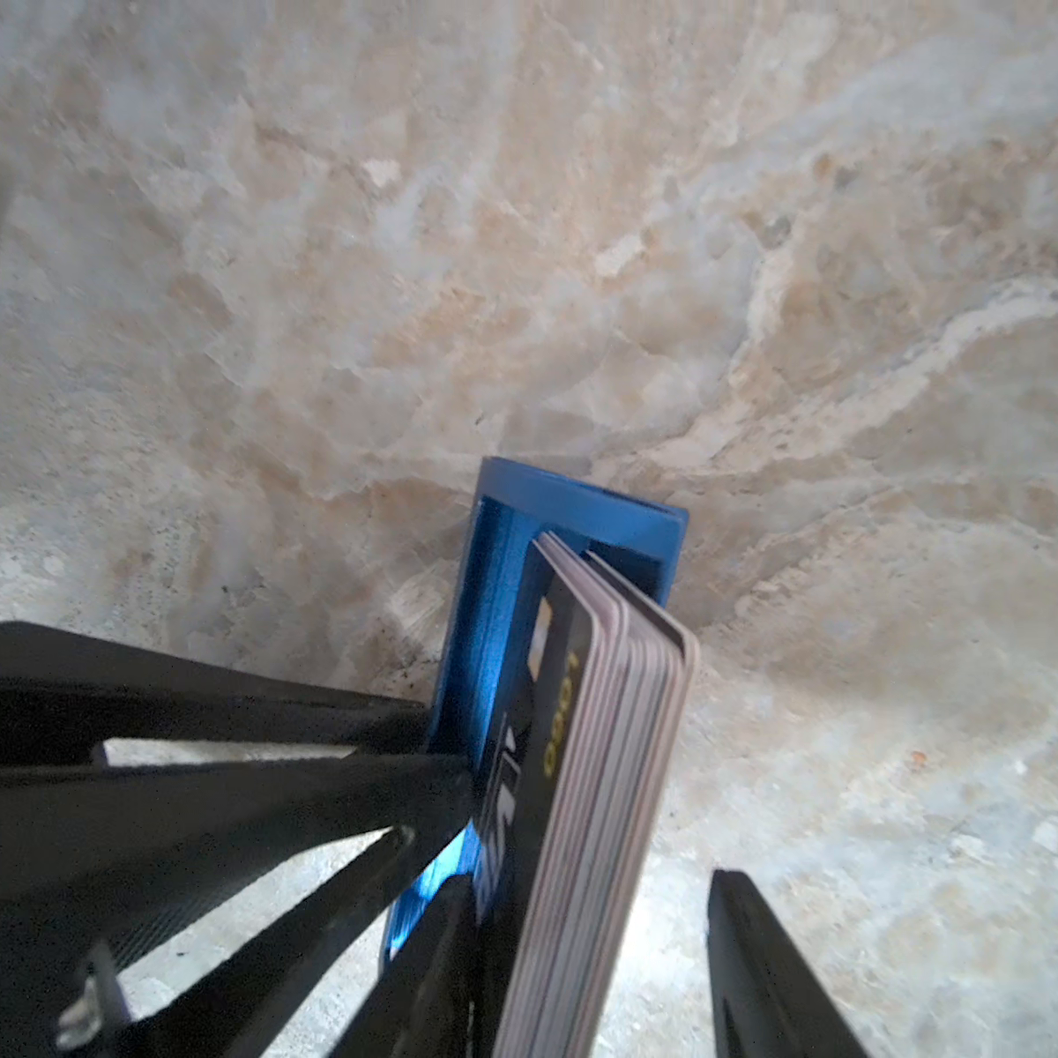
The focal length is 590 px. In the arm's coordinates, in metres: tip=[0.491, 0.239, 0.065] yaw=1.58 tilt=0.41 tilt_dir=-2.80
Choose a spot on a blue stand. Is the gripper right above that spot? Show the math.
Blue stand: at (500, 549)
Going straight down, the gripper lands at: (585, 912)
Gap right in the image ~ -0.022 m
Gap up in the image ~ 0.052 m
Image right, in the arm's axes = (cos(yaw), sin(yaw)) = (cos(1.58), sin(1.58)) = (-0.009, 1.000)
Image up, in the arm's axes = (-sin(yaw), cos(yaw)) = (-1.000, -0.009)
Move = gap right * image right + gap up * image up = -0.022 * (-0.009, 1.000) + 0.052 * (-1.000, -0.009) = (-0.052, -0.022) m
New position = tip + move = (0.491, 0.239) + (-0.052, -0.022) = (0.439, 0.217) m
Distance to move = sqrt((-0.052)**2 + (-0.022)**2) = 0.056 m
Lined up (within 0.02 m)? 0.056 >= 0.02, so no
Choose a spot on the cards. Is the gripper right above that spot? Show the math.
Cards: at (601, 778)
Going straight down, the gripper lands at: (585, 912)
Gap right in the image ~ 0.005 m
Gap up in the image ~ 0.029 m
Image right, in the arm's axes = (cos(yaw), sin(yaw)) = (cos(1.58), sin(1.58)) = (-0.009, 1.000)
Image up, in the arm's axes = (-sin(yaw), cos(yaw)) = (-1.000, -0.009)
Move = gap right * image right + gap up * image up = 0.005 * (-0.009, 1.000) + 0.029 * (-1.000, -0.009) = (-0.029, 0.005) m
New position = tip + move = (0.491, 0.239) + (-0.029, 0.005) = (0.462, 0.244) m
Distance to move = sqrt((-0.029)**2 + 0.005**2) = 0.029 m
Lined up (within 0.02 m)? 0.029 >= 0.02, so no
